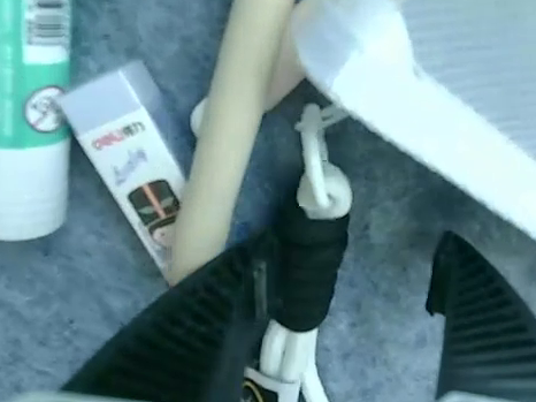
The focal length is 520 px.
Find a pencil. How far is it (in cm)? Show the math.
Location: (238, 69)
Edges: (215, 70), (267, 84)
Size in pixels = √((267 − 215)² + (84 − 70)²) = 54 px
Actual size ≈ 1.1 cm
Depth = focal length × actual size / size in pixels = 520 × 1.1 / 54 = 10.6 cm
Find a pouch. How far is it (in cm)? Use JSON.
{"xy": [529, 46], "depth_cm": 11.0}
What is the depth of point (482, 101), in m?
0.11
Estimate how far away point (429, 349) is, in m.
0.14
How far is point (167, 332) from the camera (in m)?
0.09
